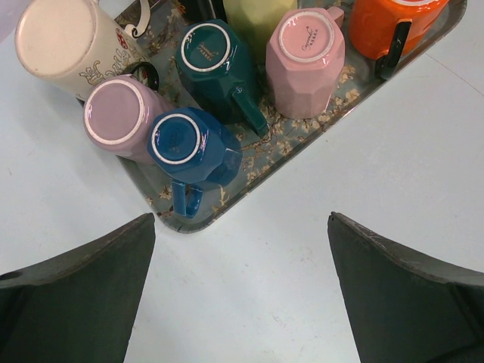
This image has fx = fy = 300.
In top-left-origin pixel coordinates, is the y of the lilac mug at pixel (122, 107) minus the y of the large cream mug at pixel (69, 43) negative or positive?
Positive
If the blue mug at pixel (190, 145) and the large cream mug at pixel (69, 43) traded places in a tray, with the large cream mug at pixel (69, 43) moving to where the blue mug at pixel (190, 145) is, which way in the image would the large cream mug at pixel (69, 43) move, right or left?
Right
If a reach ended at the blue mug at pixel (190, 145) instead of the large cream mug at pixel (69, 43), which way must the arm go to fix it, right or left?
Left
